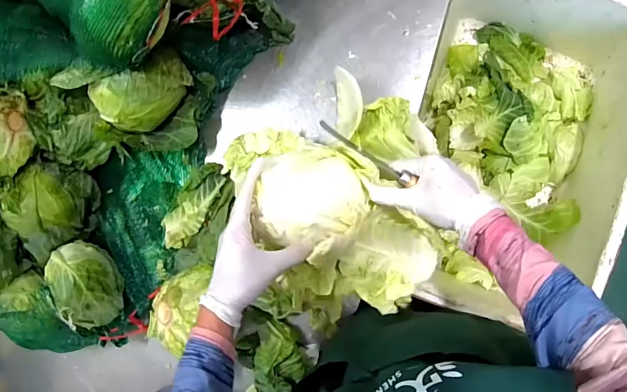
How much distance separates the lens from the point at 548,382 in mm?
237

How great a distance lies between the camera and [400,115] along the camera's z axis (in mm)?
532

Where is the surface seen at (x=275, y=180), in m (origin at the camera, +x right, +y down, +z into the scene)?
(-0.041, -0.016, 0.448)

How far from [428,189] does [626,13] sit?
1.961 feet

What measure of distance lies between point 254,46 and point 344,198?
0.303m

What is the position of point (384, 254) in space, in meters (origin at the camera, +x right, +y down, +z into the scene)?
(0.094, 0.078, 0.554)

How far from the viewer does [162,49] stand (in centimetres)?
54.2

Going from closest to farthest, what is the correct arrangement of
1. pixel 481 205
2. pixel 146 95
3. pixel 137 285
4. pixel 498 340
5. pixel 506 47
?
pixel 481 205 < pixel 498 340 < pixel 146 95 < pixel 137 285 < pixel 506 47

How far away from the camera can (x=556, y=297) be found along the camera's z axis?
318mm

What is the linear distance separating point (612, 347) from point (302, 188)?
0.337 m

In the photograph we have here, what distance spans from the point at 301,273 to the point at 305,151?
5.81 inches

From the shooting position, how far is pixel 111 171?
66.1 cm

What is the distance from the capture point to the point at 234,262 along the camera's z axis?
1.393 ft

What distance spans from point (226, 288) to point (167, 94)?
298 mm

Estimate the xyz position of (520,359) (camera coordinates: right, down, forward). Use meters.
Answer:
(0.234, 0.186, 0.412)

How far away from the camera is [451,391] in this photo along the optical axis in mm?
239

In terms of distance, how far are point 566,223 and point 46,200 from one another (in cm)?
93.4

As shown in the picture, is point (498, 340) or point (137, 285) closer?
point (498, 340)

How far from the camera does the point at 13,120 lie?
50.2 cm

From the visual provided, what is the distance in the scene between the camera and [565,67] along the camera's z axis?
898 mm

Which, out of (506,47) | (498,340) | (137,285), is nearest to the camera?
(498,340)

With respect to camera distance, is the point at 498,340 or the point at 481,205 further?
the point at 498,340
